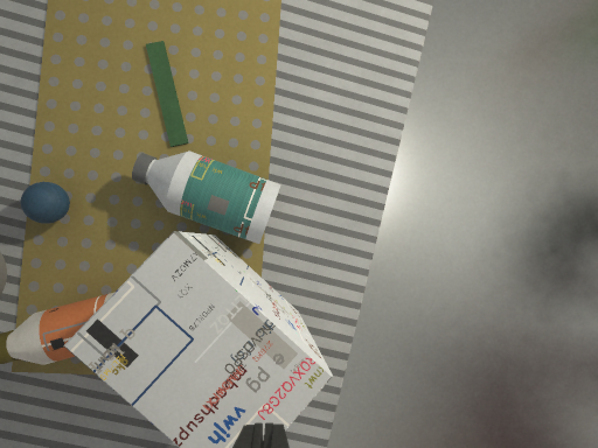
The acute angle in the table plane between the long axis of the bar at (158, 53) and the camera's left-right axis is 76 deg.
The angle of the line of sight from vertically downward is 6 deg.
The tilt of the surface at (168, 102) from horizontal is 0 deg.
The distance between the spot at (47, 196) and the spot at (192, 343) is 267 mm.
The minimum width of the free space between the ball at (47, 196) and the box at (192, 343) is 125 mm.
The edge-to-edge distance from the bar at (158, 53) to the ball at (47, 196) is 116 mm.
